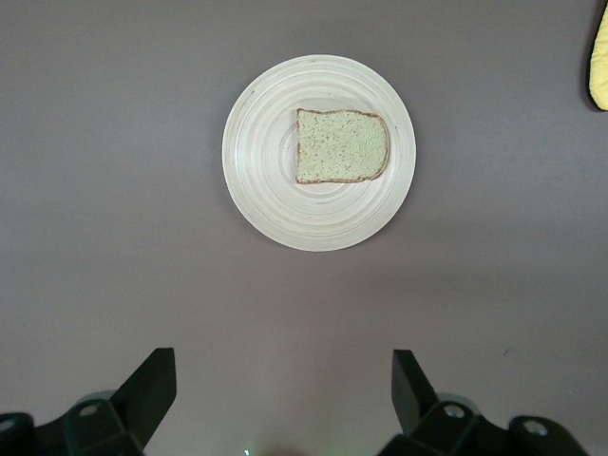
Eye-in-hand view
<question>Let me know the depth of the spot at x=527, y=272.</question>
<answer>0.622 m</answer>
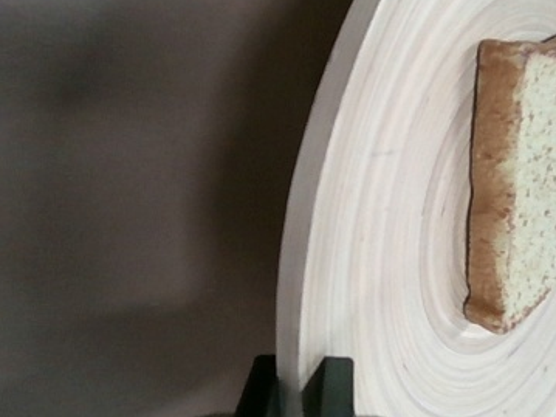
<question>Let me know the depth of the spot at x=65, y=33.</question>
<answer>0.155 m</answer>
